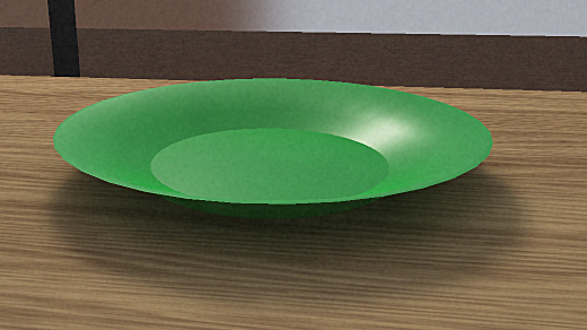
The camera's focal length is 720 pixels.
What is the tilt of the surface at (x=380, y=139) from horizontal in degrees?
23 degrees
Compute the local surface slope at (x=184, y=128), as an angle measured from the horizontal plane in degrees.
23 degrees
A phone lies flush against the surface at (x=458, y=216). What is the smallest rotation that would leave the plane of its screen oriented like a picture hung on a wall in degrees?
90 degrees
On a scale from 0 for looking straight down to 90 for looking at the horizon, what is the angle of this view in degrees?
71 degrees
